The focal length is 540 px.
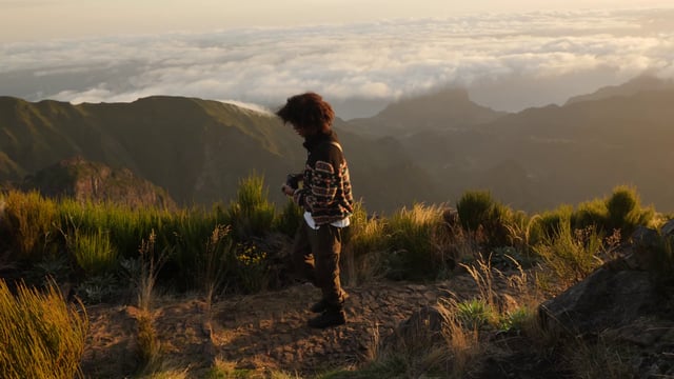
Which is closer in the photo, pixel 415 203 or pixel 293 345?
pixel 293 345

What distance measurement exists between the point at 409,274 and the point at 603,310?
3.45m

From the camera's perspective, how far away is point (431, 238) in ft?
24.3

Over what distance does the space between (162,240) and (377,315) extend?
288 cm

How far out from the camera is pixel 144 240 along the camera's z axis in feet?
22.0

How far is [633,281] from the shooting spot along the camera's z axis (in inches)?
145

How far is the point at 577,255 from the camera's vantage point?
4867 millimetres

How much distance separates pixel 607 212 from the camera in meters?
8.92

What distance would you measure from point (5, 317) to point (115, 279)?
8.64ft

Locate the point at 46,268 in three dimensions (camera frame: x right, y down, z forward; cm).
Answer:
(-323, 89, 606)

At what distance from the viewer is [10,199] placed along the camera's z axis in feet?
22.5

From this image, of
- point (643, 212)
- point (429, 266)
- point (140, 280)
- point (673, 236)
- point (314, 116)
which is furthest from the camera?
point (643, 212)

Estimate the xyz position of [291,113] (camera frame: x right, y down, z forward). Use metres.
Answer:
(-0.41, -0.69, 4.88)

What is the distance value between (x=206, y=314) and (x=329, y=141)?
6.89ft

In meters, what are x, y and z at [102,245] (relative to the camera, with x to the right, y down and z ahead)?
(-2.69, 0.65, 6.25)

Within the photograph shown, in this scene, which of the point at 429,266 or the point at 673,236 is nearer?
the point at 673,236

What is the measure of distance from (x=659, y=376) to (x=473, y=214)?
5.41m

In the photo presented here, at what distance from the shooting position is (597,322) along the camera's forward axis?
3541mm

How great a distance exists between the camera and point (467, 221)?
826cm

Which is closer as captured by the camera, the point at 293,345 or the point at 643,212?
the point at 293,345

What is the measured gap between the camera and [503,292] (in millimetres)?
6094

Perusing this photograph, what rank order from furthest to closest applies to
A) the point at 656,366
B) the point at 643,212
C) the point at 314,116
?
the point at 643,212
the point at 314,116
the point at 656,366

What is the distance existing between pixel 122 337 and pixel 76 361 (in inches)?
43.8
